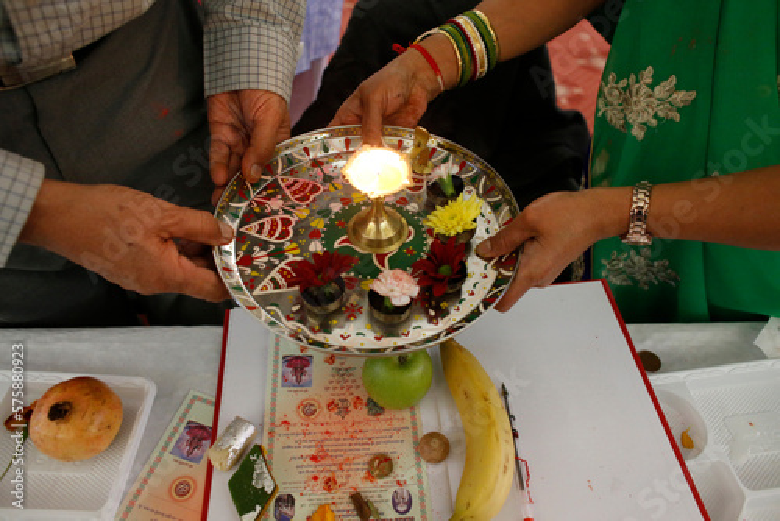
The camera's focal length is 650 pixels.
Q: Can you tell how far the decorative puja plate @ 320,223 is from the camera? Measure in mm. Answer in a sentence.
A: The estimated depth of the decorative puja plate @ 320,223 from the camera is 643 mm.
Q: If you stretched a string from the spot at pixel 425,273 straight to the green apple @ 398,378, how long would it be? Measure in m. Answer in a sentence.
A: The estimated distance from the green apple @ 398,378 to the spot at pixel 425,273 is 0.10 m.
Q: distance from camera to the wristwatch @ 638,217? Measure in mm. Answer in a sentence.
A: From the viewpoint of this photo, the wristwatch @ 638,217 is 594 mm away.
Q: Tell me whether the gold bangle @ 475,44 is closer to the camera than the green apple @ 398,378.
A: no
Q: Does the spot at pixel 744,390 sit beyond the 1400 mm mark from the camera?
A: no
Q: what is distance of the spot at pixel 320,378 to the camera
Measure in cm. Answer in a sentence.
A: The distance from the camera to the spot at pixel 320,378 is 66 cm.
